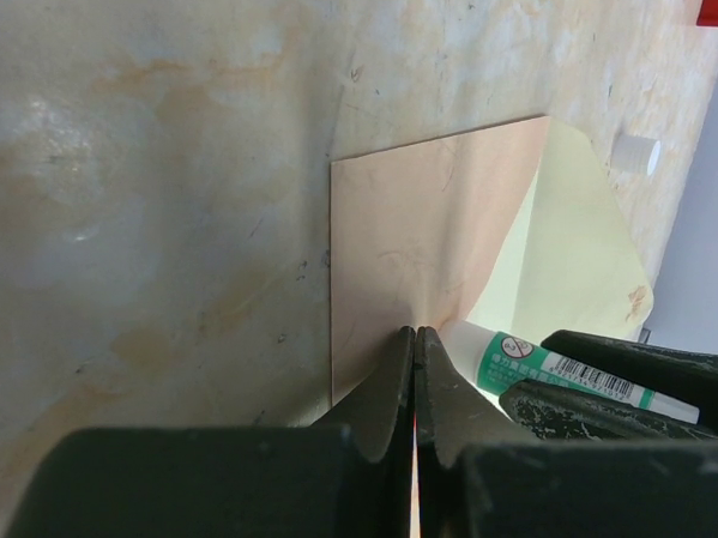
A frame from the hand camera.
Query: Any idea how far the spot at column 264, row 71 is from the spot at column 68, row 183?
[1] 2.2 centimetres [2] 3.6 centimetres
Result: [2]
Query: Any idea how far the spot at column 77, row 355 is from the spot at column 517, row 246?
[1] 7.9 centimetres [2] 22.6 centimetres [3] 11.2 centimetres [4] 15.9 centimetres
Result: [4]
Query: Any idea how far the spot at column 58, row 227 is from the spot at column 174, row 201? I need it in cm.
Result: 1.7 centimetres
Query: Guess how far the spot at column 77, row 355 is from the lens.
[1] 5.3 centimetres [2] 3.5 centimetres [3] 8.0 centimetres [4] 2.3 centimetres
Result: [3]
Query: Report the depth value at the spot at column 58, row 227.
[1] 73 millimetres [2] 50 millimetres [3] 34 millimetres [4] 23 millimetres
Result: [1]
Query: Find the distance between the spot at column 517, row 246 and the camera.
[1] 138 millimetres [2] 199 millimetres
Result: [2]
